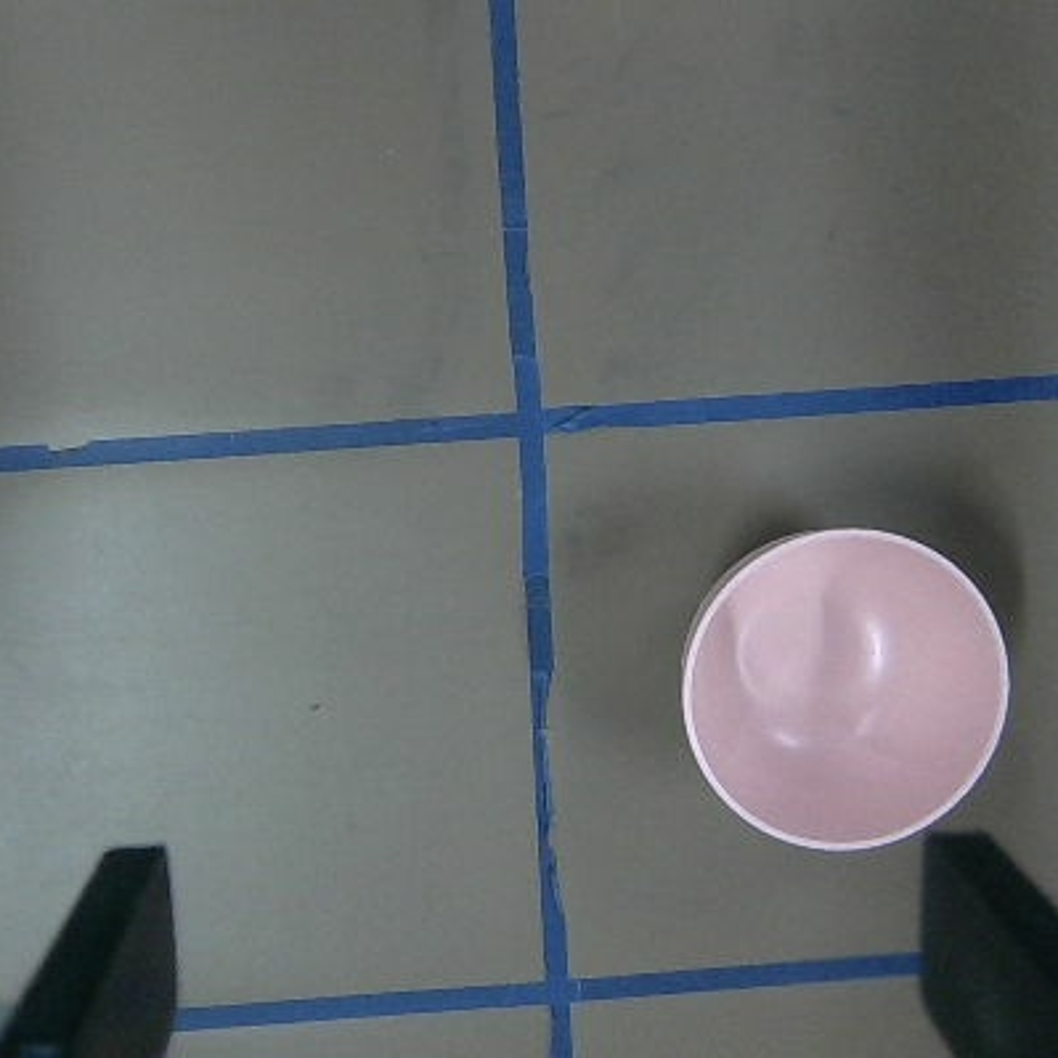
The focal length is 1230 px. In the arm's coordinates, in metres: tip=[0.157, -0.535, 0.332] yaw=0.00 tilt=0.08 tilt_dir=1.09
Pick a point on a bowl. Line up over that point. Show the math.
Bowl: pixel (847, 661)
Where the gripper would land: (455, 544)
Offset right in the image ≈ 0.157 m
Offset up in the image ≈ -0.051 m
Image right, in the arm's axes = (cos(yaw), sin(yaw)) = (cos(0.00), sin(0.00)) = (1.000, 0.000)
Image up, in the arm's axes = (-sin(yaw), cos(yaw)) = (0.000, 1.000)
Move = offset right × image right + offset up × image up = 0.157 × (1.000, 0.000) + (-0.051) × (0.000, 1.000) = (0.157, -0.051) m
Target = tip + move = (0.157, -0.535) + (0.157, -0.051) = (0.314, -0.586) m
Distance to move = √(0.157² + (-0.051)²) = 0.165 m
Already lined up (within 0.02 m)? 0.165 ≥ 0.02, so no
